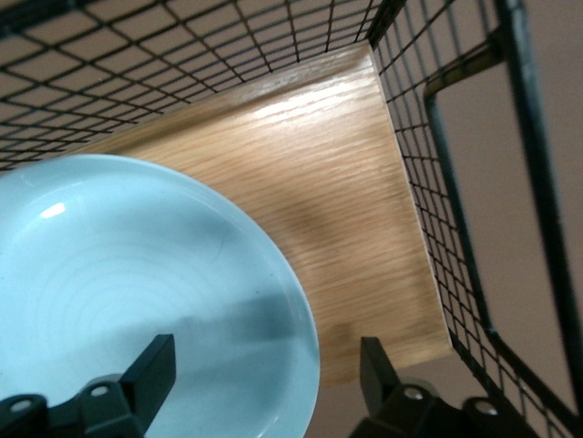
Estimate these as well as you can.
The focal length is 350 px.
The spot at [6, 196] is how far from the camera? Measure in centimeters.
15.4

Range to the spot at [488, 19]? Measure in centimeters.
25.5

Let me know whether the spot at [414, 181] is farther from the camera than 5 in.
Yes

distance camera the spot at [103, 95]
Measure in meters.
0.120

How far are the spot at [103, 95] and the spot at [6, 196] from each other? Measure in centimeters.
7.7

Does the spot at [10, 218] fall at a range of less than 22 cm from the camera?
Yes

